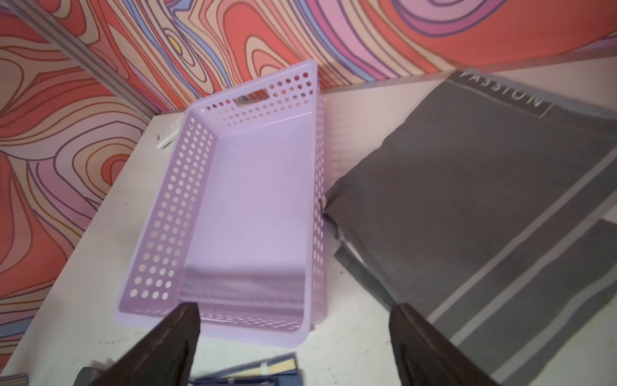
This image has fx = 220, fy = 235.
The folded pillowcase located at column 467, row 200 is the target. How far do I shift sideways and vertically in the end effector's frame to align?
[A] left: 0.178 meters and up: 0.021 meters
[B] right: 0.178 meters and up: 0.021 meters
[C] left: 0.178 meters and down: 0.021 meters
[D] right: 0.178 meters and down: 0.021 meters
D
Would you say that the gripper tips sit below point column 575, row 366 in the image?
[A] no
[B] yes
A
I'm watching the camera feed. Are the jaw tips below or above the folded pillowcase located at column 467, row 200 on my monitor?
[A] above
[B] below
B
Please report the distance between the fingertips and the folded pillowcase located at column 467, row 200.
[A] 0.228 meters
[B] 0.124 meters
A
